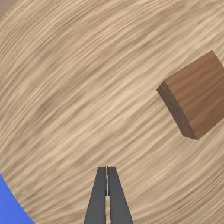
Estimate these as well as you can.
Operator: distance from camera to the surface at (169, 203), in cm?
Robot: 12.4
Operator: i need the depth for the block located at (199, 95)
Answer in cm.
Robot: 9.7
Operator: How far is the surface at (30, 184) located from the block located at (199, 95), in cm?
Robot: 23.7
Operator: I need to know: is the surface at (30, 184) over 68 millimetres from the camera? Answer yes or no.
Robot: Yes.
